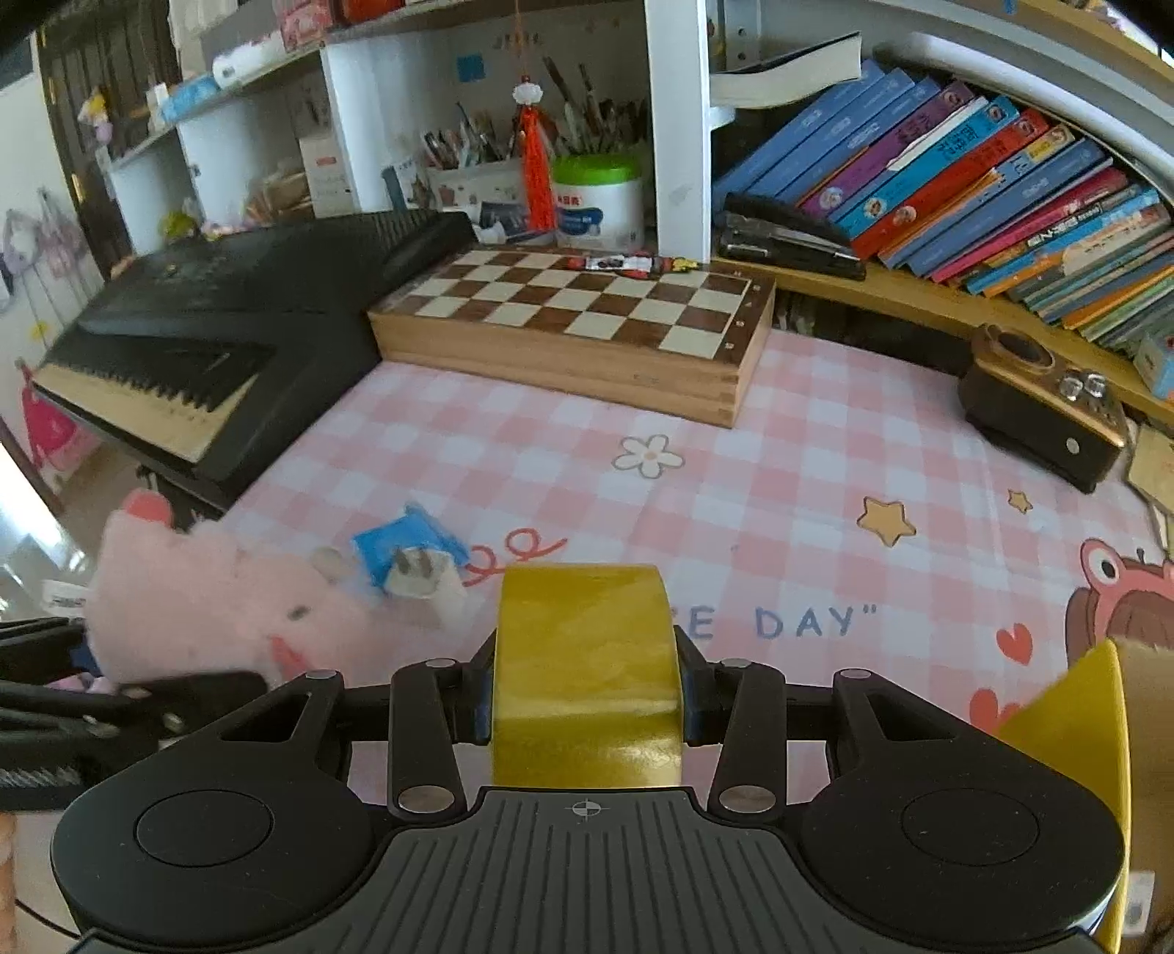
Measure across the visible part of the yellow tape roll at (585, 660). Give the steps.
True span ≈ 3.6 cm
Opposite edges: (493, 675), (678, 678)
Apparent span = sqrt((678 - 493)^2 + (678 - 675)^2) = 185 px
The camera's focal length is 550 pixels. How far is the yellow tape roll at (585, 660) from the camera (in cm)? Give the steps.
Depth = focal length * true span / apparent span = 550 * 3.6 / 185 = 10.7 cm
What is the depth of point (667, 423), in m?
0.33
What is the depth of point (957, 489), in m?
0.28
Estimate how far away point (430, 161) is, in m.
0.60
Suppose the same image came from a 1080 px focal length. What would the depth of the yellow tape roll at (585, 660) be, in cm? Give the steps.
Depth = focal length * true span / apparent span = 1080 * 3.6 / 185 = 21.0 cm
